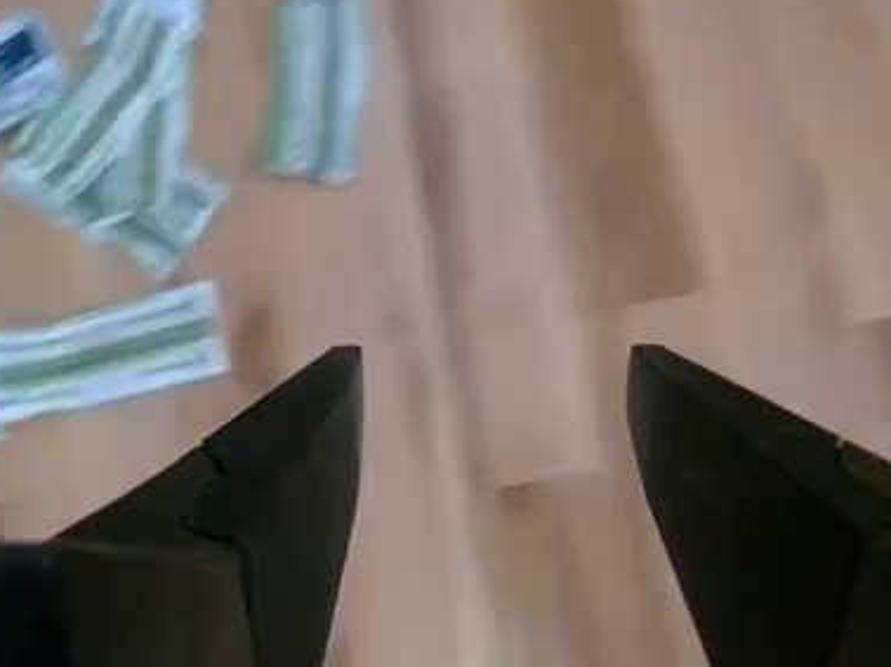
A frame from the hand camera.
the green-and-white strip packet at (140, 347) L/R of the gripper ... left
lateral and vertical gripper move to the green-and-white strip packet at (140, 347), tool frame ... left: 4 inches / down: 3 inches
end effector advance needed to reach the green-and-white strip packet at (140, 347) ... 6 inches
